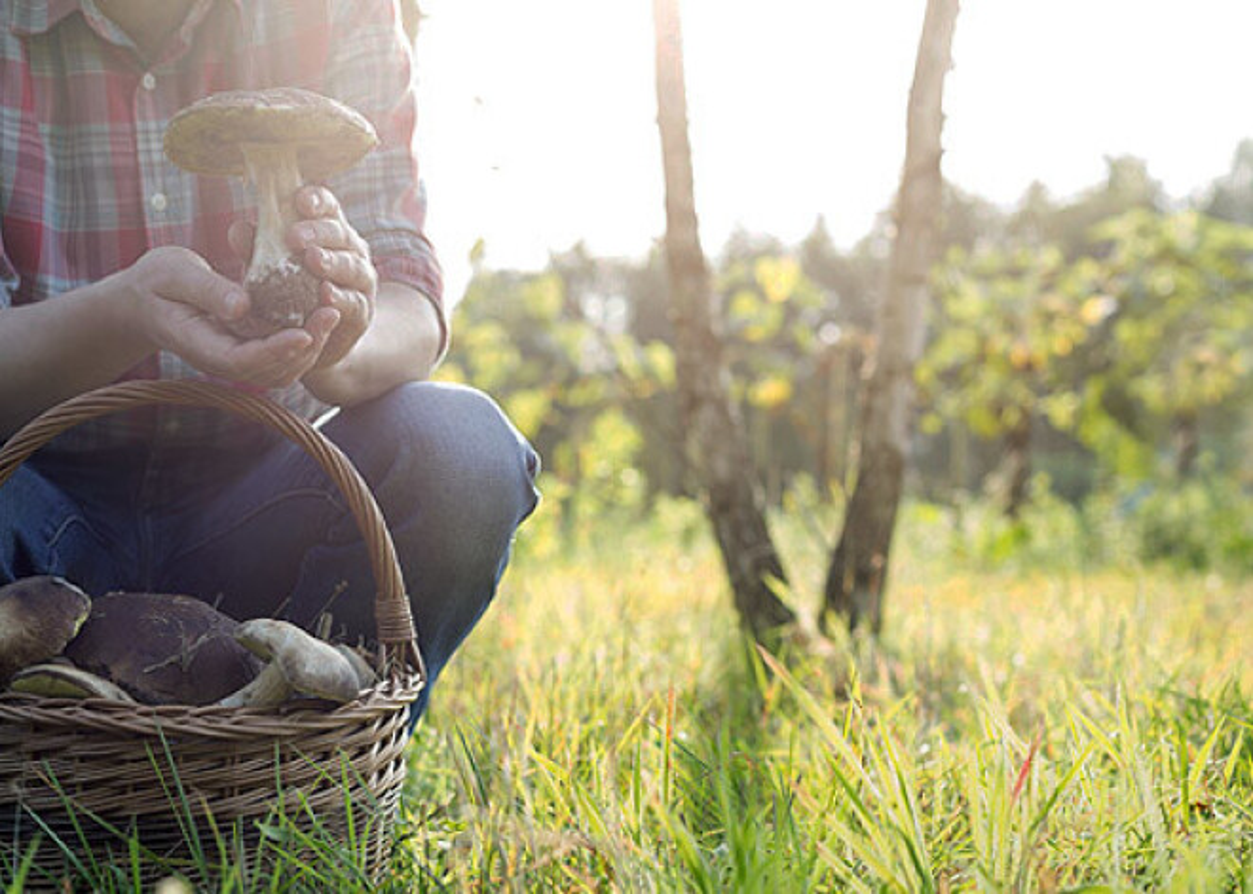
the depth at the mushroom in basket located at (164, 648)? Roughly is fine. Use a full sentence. The mushroom in basket located at (164, 648) sits 122 centimetres from the camera.
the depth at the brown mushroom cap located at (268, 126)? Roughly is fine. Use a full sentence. The brown mushroom cap located at (268, 126) sits 122 centimetres from the camera.
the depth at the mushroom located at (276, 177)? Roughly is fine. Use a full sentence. The mushroom located at (276, 177) sits 125 centimetres from the camera.
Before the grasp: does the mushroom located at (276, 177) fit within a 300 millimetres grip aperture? Yes
